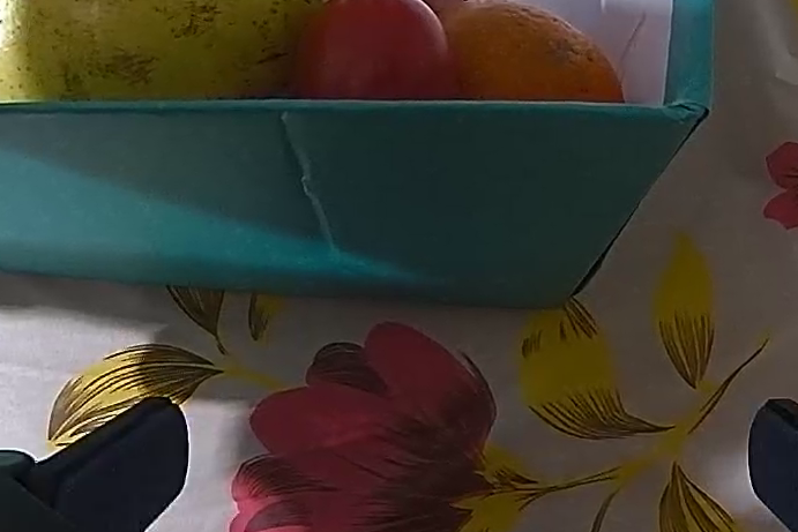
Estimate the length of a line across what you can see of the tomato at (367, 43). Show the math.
Physical size ≈ 2.2 cm
Endpoints: (301, 43), (447, 43)
Size in pixels = 447 − 301 = 146 px
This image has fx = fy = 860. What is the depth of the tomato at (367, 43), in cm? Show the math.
Depth = focal length × physical size / size in pixels = 860 × 2.2 / 146 = 13.0 cm
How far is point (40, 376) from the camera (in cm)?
19.6
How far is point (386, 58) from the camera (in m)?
0.123
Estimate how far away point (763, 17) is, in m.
0.233
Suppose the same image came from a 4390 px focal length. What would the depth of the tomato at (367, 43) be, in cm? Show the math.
Depth = focal length × physical size / size in pixels = 4390 × 2.2 / 146 = 66.2 cm
